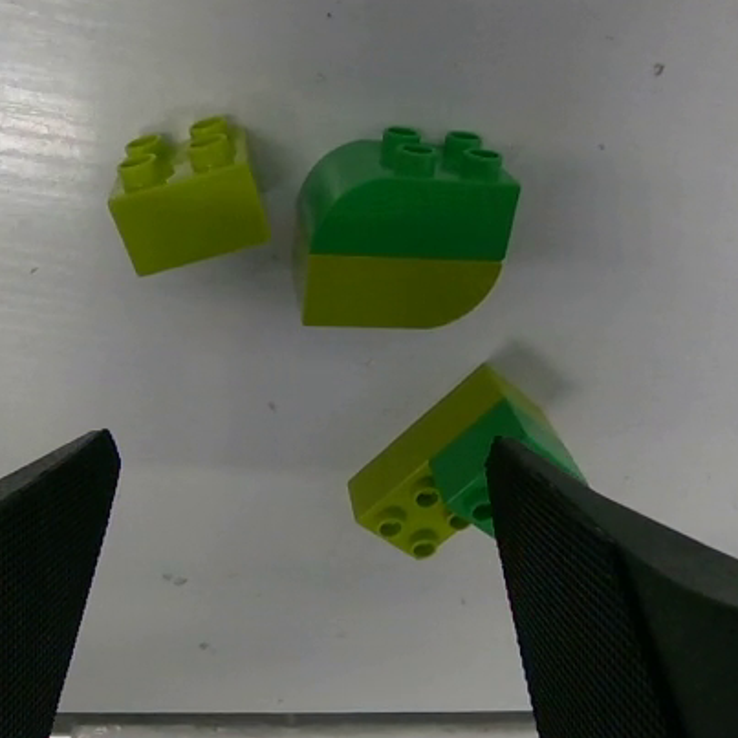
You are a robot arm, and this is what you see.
Compute the depth of the small yellow-green brick in camera coordinates. Measure in mm. Answer: 155
Would you mind estimating how wide the small yellow-green brick is? Measure in mm. Answer: 32
